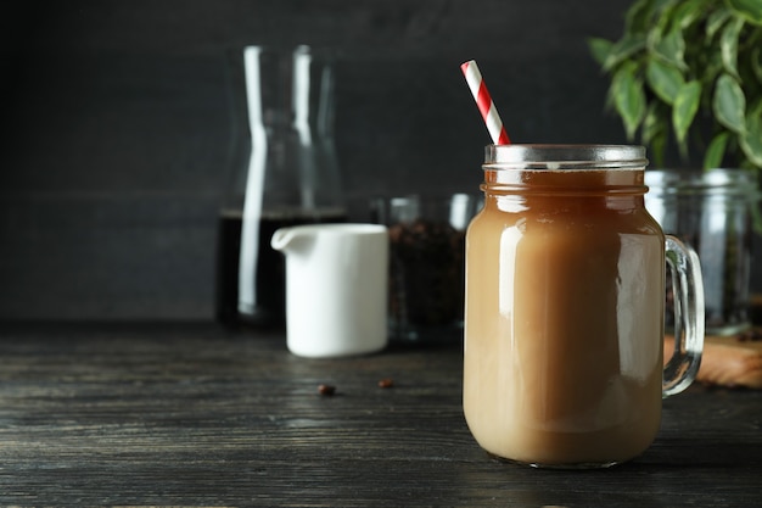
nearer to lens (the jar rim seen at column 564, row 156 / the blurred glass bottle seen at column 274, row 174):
jar rim
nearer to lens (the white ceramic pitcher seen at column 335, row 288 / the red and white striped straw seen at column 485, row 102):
red and white striped straw
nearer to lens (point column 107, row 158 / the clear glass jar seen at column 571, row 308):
clear glass jar seen at column 571, row 308
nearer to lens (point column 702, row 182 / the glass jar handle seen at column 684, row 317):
glass jar handle seen at column 684, row 317
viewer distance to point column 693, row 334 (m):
0.61
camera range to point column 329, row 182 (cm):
90
